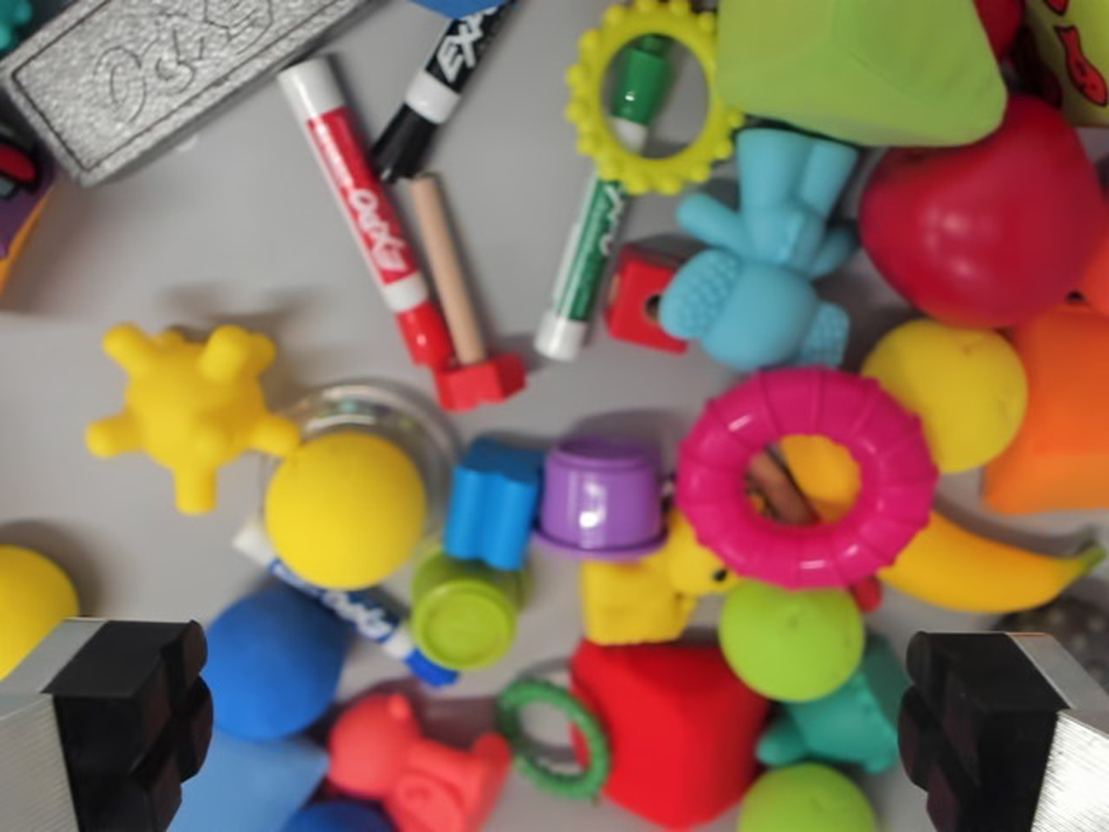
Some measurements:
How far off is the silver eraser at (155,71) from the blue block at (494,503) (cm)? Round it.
The distance is about 20 centimetres.
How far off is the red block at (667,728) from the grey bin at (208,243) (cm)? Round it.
The distance is about 28 centimetres.
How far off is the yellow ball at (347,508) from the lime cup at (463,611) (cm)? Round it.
The distance is about 7 centimetres.
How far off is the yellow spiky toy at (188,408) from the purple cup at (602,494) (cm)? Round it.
The distance is about 16 centimetres.
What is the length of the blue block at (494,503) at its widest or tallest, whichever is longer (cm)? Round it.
Best guess, 5 centimetres.
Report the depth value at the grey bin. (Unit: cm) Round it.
Close to 35 centimetres.
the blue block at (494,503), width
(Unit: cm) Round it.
I'd estimate 4 centimetres.
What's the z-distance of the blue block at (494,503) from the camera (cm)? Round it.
It's about 36 centimetres away.
